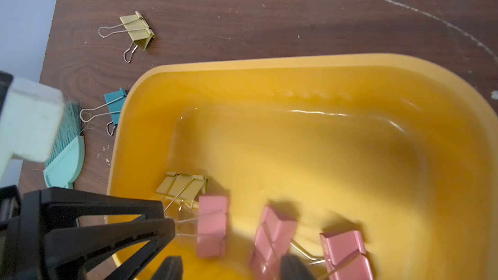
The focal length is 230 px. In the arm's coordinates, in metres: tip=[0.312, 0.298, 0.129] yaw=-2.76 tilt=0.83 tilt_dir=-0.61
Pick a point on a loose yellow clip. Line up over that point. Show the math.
Loose yellow clip: pixel (138, 29)
Going straight down, the gripper lands at: (286, 233)
Error right in the picture ≈ -0.187 m
Error up in the picture ≈ 0.226 m
Picture right, in the arm's axes = (cos(yaw), sin(yaw)) = (cos(-2.76), sin(-2.76)) = (-0.928, -0.372)
Picture up, in the arm's axes = (-sin(yaw), cos(yaw)) = (0.372, -0.928)
Move = error right * picture right + error up * picture up = -0.187 * (-0.928, -0.372) + 0.226 * (0.372, -0.928) = (0.258, -0.140) m
Target = tip + move = (0.312, 0.298) + (0.258, -0.140) = (0.570, 0.158) m
Distance to move = sqrt(0.258^2 + (-0.140)^2) = 0.294 m
Lined up already (within 0.02 m)? 0.294 >= 0.02, so no
